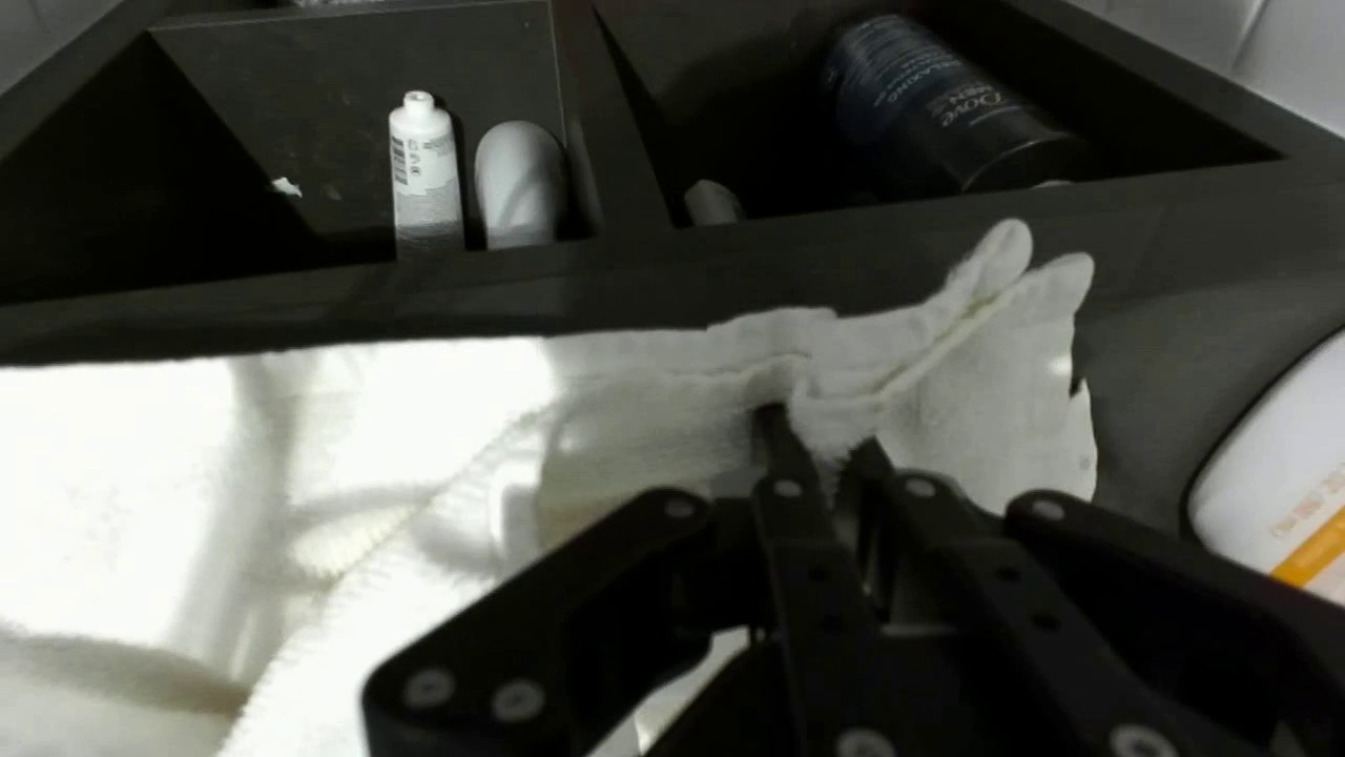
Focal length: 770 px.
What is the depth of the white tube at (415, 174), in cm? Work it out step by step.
Physical size ≈ 3.3 cm
Edges: (392, 176), (457, 172)
Size in pixels = √((457 − 392)² + (176 − 172)²) = 65 px
Depth = focal length × physical size / size in pixels = 770 × 3.3 / 65 = 39.1 cm
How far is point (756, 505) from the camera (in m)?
0.122
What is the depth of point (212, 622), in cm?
17.4
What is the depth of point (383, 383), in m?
0.159
